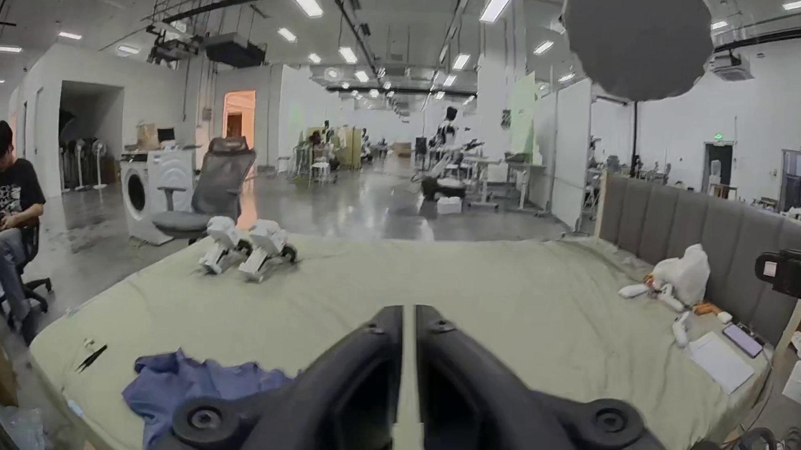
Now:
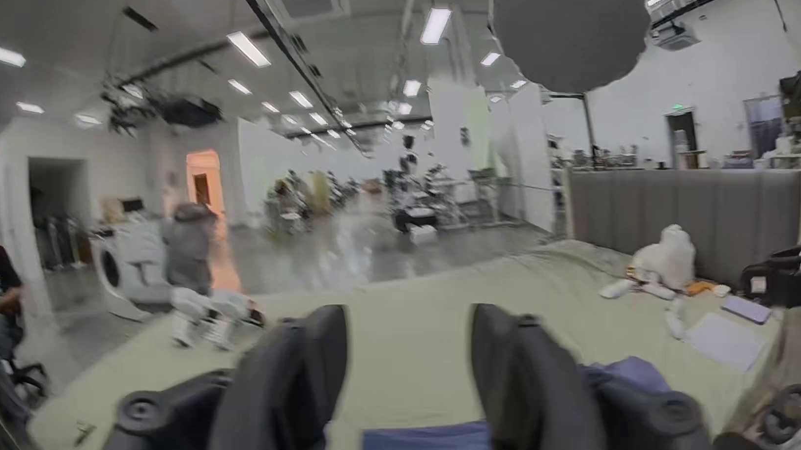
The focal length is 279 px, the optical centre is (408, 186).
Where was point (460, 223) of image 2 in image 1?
[486, 201]
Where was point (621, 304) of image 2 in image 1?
[636, 305]
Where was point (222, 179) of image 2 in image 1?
[256, 121]
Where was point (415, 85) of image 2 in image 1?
[464, 59]
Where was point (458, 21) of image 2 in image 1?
[518, 4]
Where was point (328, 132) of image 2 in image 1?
[369, 90]
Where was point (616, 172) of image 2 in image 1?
[652, 184]
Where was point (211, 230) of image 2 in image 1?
[247, 166]
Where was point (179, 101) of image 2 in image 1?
[225, 41]
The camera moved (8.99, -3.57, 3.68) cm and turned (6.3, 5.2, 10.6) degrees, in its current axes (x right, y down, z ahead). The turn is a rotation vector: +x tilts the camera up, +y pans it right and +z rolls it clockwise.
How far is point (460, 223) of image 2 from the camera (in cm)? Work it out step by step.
Match in image 1: (486, 201)
Lens distortion: small
With the camera's turn undone = (486, 201) rotated by (-6.3, -5.2, -10.6) degrees = (464, 219)
Disparity in x = 464 - 460 = 4 px, too small to triangulate
Depth by eye: about 436.2 cm
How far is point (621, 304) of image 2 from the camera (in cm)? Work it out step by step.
Match in image 1: (636, 305)
Lens distortion: too large to triangulate
Depth by eye: about 62.0 cm
